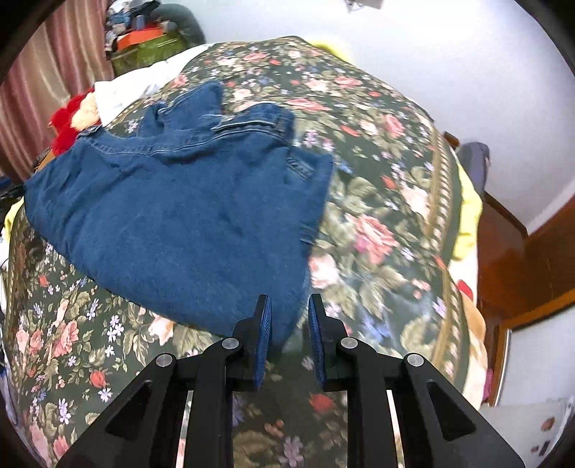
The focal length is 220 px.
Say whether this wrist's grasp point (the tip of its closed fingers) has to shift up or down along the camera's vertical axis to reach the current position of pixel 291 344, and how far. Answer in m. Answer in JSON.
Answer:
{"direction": "down", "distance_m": 0.047}

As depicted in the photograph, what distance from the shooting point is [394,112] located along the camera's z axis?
35.9 cm

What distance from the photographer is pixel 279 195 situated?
0.203 m

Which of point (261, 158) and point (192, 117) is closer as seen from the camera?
point (261, 158)

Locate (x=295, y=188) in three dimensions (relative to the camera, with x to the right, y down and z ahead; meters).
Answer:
(0.006, -0.052, 0.206)

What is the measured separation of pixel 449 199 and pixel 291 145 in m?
0.262

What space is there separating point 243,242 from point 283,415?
154 mm

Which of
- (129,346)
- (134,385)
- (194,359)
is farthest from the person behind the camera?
(129,346)

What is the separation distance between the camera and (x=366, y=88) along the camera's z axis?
16.80 inches

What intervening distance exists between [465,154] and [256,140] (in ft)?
4.558

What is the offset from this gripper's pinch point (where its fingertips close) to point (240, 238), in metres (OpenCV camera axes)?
(-0.045, -0.040, 0.066)

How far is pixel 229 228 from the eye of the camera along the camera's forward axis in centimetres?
20.0

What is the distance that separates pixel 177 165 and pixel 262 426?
29.9cm

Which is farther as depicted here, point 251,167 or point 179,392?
point 251,167

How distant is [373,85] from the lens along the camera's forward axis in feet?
1.417

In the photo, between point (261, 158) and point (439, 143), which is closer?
point (261, 158)

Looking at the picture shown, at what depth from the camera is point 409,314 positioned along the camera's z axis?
0.177 metres

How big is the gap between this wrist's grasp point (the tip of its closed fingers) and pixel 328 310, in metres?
0.071

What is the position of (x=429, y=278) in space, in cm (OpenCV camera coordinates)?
(13.9, 3.5, 18.6)

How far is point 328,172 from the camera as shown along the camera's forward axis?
207 millimetres

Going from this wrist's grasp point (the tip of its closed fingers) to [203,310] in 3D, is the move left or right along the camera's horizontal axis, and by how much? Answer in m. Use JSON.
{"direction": "left", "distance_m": 0.072}

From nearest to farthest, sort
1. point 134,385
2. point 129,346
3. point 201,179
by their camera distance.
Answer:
point 134,385, point 129,346, point 201,179

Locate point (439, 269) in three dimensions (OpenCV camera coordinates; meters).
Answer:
(0.163, 0.029, 0.200)

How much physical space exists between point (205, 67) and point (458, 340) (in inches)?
29.09

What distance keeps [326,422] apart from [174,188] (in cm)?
29.6

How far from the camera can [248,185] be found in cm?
20.5

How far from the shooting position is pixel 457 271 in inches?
11.45
